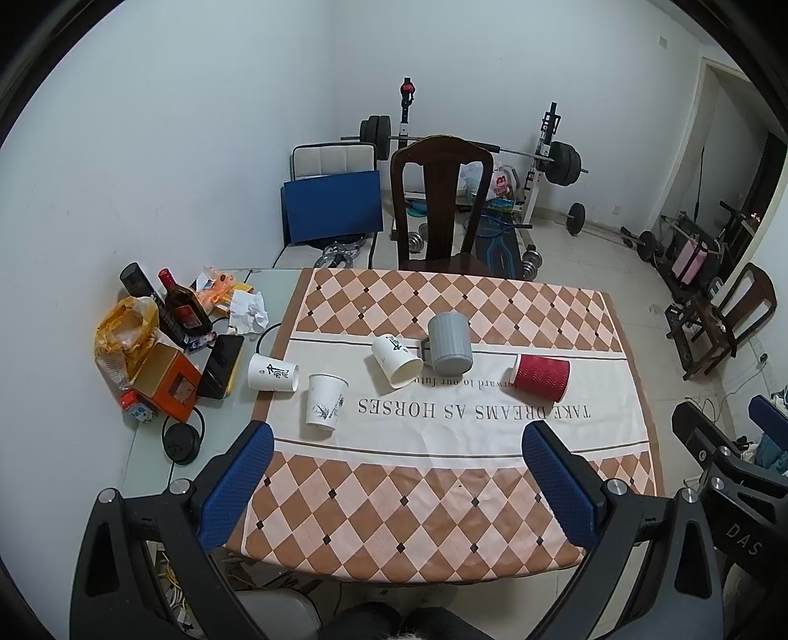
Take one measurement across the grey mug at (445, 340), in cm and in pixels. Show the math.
Actual span ≈ 10.5 cm
Edge pixels: (444, 312), (448, 375)
Apparent span = √((448 - 444)² + (375 - 312)²) = 63 px
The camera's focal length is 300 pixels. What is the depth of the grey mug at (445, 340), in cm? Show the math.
Distance from the camera = focal length · actual span / apparent span = 300 · 10.5 / 63 = 50.0 cm
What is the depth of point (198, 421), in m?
0.444
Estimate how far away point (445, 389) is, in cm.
49.1
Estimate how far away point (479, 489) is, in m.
0.388
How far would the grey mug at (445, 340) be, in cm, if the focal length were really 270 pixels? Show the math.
Distance from the camera = focal length · actual span / apparent span = 270 · 10.5 / 63 = 45.0 cm
